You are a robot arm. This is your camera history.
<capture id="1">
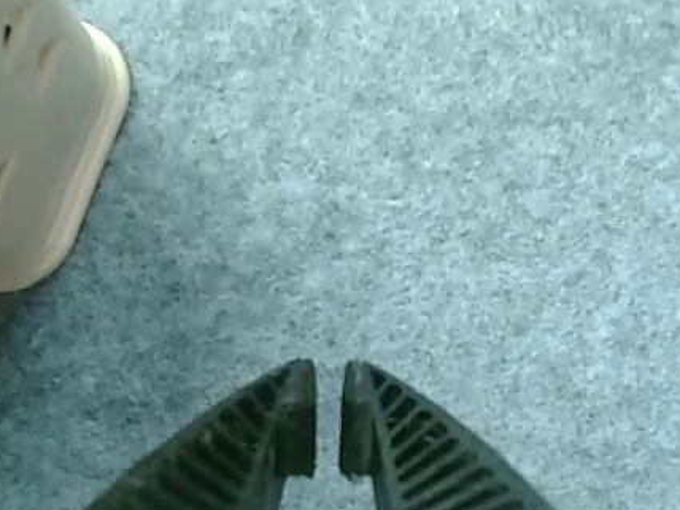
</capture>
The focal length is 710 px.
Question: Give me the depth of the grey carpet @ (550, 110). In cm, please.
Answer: 19.7

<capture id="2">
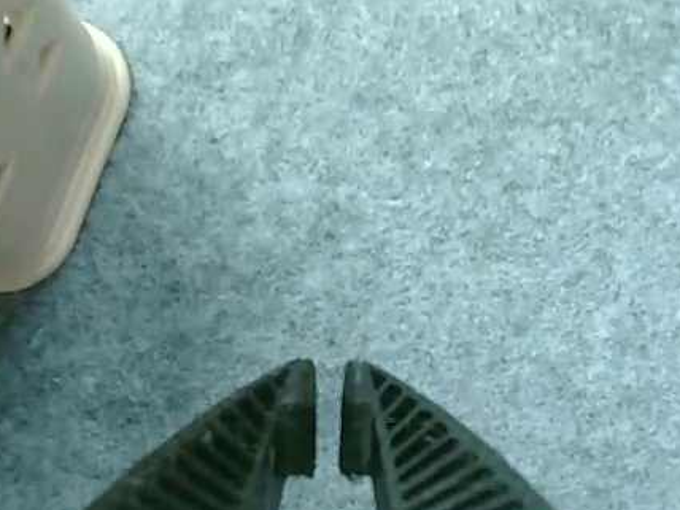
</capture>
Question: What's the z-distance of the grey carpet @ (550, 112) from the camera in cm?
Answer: 19.7

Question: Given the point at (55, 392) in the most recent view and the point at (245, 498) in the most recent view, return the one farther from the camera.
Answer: point at (55, 392) in the most recent view

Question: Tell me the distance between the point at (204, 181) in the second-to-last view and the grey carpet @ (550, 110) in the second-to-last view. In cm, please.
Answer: 9.7

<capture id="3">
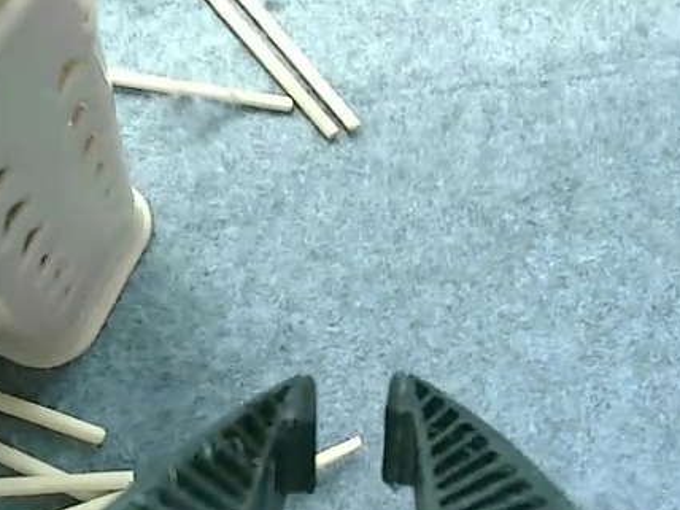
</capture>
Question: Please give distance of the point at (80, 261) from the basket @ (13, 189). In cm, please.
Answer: 6.4

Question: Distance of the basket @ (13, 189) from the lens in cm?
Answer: 15.2

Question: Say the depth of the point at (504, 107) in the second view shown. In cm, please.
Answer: 19.7

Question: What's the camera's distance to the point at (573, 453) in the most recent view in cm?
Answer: 27.0

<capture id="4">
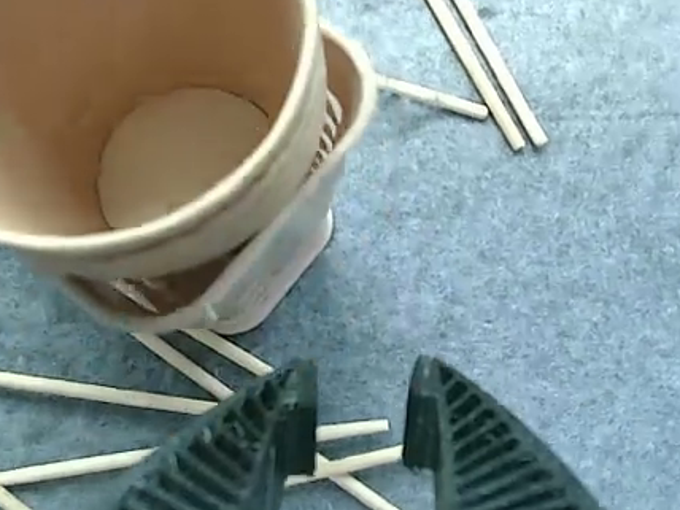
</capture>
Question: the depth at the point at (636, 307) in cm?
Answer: 30.3

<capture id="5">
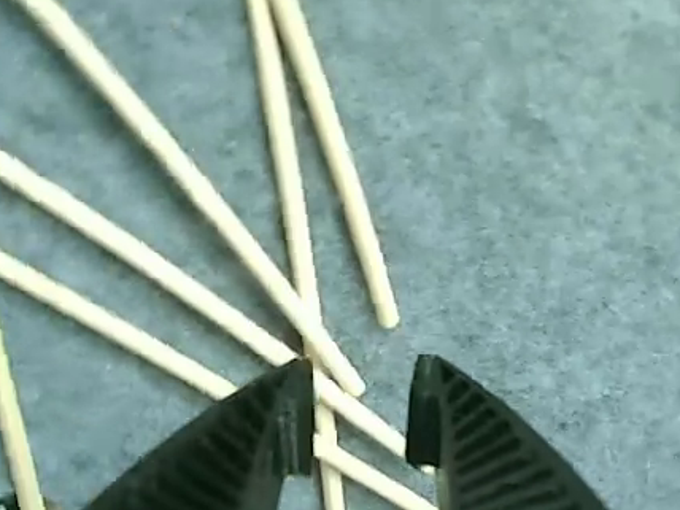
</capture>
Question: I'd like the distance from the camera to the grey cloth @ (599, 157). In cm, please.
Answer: 19.1

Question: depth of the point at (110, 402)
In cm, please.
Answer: 19.5

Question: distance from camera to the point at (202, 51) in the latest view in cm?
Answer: 17.3

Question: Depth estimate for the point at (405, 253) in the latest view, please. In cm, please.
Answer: 19.3

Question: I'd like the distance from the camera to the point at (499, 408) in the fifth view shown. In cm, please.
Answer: 11.4

